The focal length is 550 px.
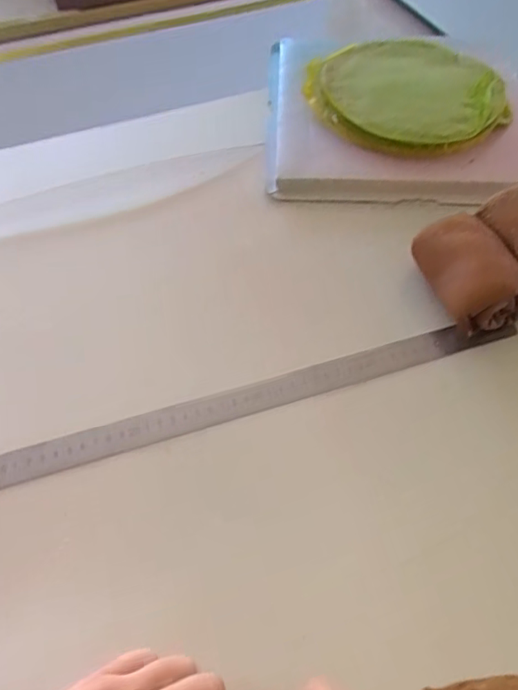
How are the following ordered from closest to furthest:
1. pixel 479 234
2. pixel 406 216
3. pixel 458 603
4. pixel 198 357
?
pixel 458 603, pixel 479 234, pixel 406 216, pixel 198 357

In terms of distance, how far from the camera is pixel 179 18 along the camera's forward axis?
1562 mm

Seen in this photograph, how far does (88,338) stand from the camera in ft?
2.074

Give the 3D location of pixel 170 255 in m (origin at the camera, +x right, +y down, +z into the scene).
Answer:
(-0.093, -0.095, 0.582)

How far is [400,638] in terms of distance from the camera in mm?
376

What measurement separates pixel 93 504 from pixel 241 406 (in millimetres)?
133

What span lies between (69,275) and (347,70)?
0.399 metres

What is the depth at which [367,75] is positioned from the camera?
2.128 feet

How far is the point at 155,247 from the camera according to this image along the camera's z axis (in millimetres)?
576

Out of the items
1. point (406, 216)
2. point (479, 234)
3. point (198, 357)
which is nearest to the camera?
point (479, 234)

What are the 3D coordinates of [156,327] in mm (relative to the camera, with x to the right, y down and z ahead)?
(-116, -19, 625)

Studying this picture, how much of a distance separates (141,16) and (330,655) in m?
1.603

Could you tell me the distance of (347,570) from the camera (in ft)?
1.329

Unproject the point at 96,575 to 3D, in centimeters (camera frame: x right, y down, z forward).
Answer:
(-11.9, 16.8, 40.0)

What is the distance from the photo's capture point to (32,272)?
57.4cm

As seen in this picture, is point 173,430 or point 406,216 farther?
point 406,216

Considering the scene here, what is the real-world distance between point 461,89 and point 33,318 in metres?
0.537

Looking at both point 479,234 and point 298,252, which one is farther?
point 298,252

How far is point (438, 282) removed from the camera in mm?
472

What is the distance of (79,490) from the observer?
0.407 meters

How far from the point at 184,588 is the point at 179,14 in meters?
1.620

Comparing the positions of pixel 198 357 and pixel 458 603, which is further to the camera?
pixel 198 357

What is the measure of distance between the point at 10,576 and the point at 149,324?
0.307 metres
